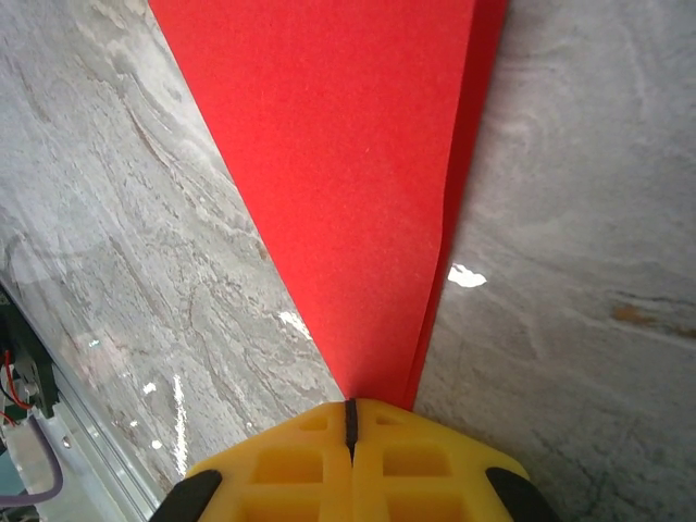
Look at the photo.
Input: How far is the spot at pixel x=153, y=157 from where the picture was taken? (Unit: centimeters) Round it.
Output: 12
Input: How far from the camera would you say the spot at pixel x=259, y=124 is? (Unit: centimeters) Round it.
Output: 9
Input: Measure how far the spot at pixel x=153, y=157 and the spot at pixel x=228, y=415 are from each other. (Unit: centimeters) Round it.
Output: 8
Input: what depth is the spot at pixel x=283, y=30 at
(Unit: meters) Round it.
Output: 0.08
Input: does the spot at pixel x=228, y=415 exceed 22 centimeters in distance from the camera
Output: No.
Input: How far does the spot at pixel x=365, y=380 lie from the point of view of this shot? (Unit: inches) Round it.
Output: 3
